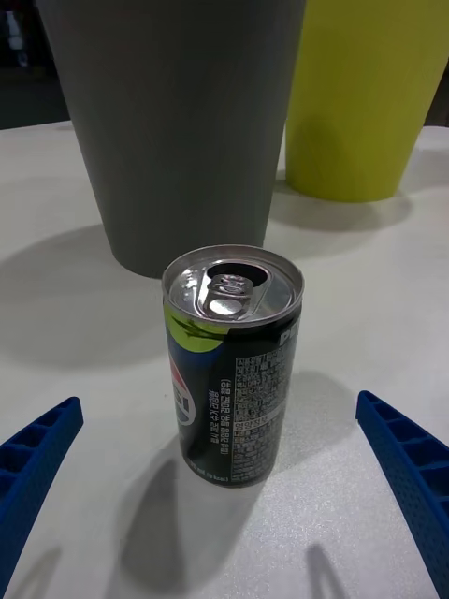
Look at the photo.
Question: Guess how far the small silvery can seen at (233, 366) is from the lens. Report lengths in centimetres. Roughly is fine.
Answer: 13 centimetres

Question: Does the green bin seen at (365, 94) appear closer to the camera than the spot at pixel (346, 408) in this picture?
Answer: No

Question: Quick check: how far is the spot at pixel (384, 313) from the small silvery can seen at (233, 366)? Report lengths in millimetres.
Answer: 205 millimetres

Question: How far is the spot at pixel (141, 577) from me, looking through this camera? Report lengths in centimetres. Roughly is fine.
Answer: 15 centimetres

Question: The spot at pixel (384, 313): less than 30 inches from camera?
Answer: Yes

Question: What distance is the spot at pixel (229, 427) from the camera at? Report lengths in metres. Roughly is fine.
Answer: 0.15 metres

